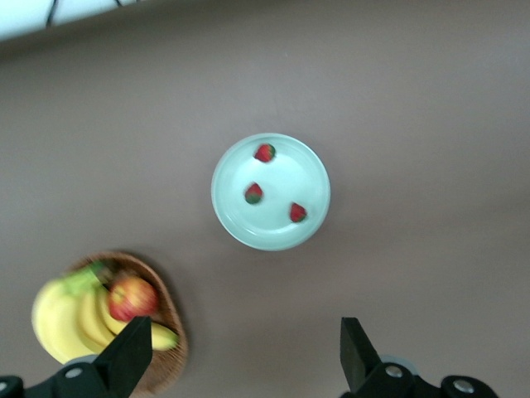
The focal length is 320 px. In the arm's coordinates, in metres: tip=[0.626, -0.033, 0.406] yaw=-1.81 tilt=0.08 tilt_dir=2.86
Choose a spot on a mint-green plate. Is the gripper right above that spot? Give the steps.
Mint-green plate: pixel (295, 176)
Spot straight below the gripper: (262, 199)
Error right in the picture ~ 0.058 m
Error up in the picture ~ 0.040 m
Picture right, in the arm's axes = (cos(yaw), sin(yaw)) = (cos(-1.81), sin(-1.81)) = (-0.237, -0.972)
Picture up, in the arm's axes = (-sin(yaw), cos(yaw)) = (0.972, -0.237)
Move = error right * picture right + error up * picture up = 0.058 * (-0.237, -0.972) + 0.040 * (0.972, -0.237) = (0.025, -0.066) m
Target = tip + move = (0.626, -0.033) + (0.025, -0.066) = (0.651, -0.099) m
Length of the move = sqrt(0.025**2 + (-0.066)**2) = 0.071 m
Lined up (within 0.02 m)? 0.071 >= 0.02, so no
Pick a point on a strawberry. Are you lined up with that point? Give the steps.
Strawberry: pixel (266, 152)
Spot straight below the gripper: (262, 199)
Error right in the picture ~ 0.008 m
Error up in the picture ~ 0.080 m
Picture right, in the arm's axes = (cos(yaw), sin(yaw)) = (cos(-1.81), sin(-1.81)) = (-0.237, -0.972)
Picture up, in the arm's axes = (-sin(yaw), cos(yaw)) = (0.972, -0.237)
Move = error right * picture right + error up * picture up = 0.008 * (-0.237, -0.972) + 0.080 * (0.972, -0.237) = (0.076, -0.027) m
Target = tip + move = (0.626, -0.033) + (0.076, -0.027) = (0.702, -0.060) m
Length of the move = sqrt(0.076**2 + (-0.027)**2) = 0.081 m
Lined up (within 0.02 m)? 0.081 >= 0.02, so no
